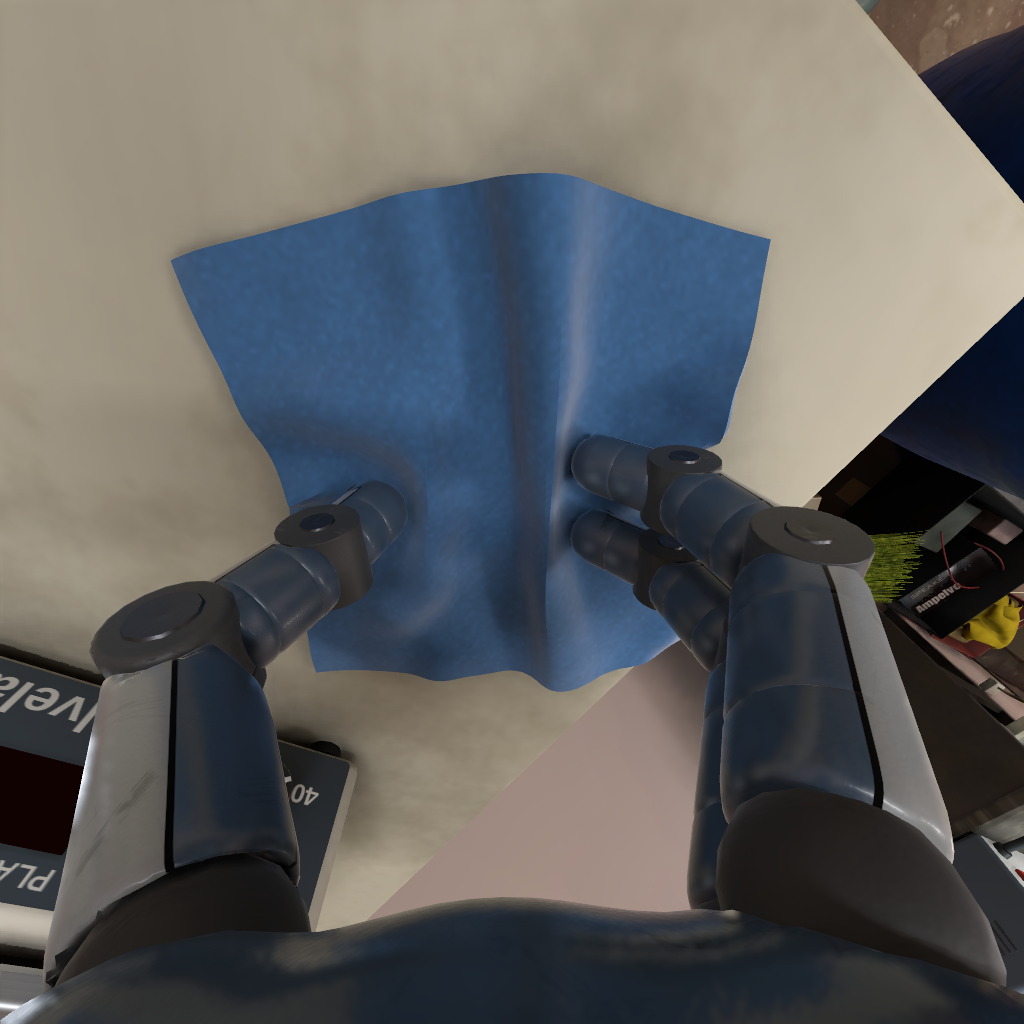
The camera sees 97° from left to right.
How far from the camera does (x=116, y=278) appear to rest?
10.4cm

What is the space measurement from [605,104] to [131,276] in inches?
4.35

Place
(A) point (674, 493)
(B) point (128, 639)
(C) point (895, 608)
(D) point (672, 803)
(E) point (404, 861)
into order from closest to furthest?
(B) point (128, 639)
(A) point (674, 493)
(E) point (404, 861)
(D) point (672, 803)
(C) point (895, 608)

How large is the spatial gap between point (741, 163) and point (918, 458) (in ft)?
3.524

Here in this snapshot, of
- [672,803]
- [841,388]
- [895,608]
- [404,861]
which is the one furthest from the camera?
[895,608]

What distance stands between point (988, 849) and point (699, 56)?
3.286 feet

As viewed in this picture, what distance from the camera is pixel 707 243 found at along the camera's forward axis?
0.337 feet

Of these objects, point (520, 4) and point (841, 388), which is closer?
point (520, 4)

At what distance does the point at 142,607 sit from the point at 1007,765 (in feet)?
3.404

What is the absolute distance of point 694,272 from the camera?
0.346ft

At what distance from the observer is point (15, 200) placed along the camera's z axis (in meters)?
0.096

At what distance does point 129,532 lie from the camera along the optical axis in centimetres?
13.8

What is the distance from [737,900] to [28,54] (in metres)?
0.168

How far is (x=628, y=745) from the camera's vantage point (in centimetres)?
83.1

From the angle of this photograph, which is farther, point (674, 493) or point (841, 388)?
point (841, 388)

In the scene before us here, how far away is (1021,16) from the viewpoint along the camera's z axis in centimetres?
73.9

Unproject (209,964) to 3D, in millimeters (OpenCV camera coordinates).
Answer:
(-22, 33, 33)

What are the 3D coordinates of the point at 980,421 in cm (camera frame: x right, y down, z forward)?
(49.8, -9.6, 48.1)

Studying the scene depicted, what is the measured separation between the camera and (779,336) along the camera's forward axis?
115mm

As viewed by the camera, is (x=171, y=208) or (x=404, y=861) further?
(x=404, y=861)

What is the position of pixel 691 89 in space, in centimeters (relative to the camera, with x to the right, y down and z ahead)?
(3.6, -8.4, 9.0)

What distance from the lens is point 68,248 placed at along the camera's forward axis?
10.1 centimetres

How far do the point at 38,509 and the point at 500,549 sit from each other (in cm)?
13.6
